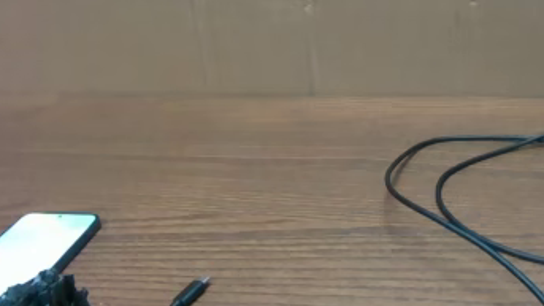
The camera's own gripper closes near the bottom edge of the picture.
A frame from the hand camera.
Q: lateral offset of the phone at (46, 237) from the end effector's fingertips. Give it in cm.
left: 23.7 centimeters
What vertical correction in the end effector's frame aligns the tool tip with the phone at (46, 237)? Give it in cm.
down: 19.2 centimeters
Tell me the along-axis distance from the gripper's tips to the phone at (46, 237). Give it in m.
roughly 0.262 meters
